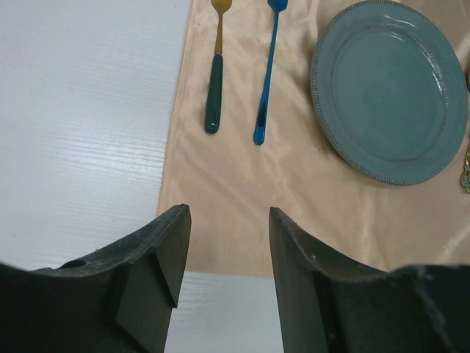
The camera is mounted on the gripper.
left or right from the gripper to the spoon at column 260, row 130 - Right.
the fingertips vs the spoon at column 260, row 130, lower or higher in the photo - Lower.
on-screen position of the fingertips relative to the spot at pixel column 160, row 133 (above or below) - Below.
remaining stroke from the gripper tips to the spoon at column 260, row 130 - 14.8 centimetres.
